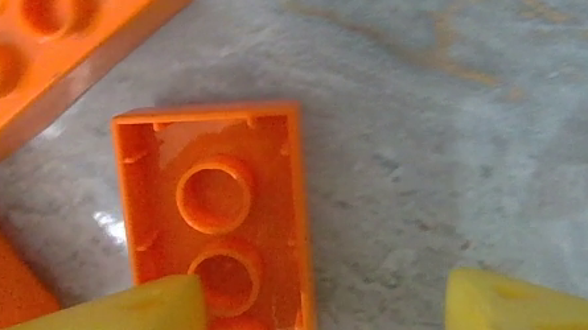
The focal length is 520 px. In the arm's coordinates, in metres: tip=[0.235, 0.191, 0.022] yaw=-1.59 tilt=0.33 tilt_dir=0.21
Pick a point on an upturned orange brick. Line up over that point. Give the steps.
Upturned orange brick: at (220, 234)
Spot straight below the gripper: (329, 270)
Offset right in the image ≈ -0.021 m
Offset up in the image ≈ 0.010 m
Image right, in the arm's axes = (cos(yaw), sin(yaw)) = (cos(-1.59), sin(-1.59)) = (-0.019, -1.000)
Image up, in the arm's axes = (-sin(yaw), cos(yaw)) = (1.000, -0.019)
Move = offset right * image right + offset up * image up = -0.021 * (-0.019, -1.000) + 0.010 * (1.000, -0.019) = (0.010, 0.021) m
New position = tip + move = (0.235, 0.191) + (0.010, 0.021) = (0.245, 0.212) m
Distance to move = sqrt(0.010^2 + 0.021^2) = 0.023 m
Lined up to begin with (within 0.02 m)? 0.023 >= 0.02, so no
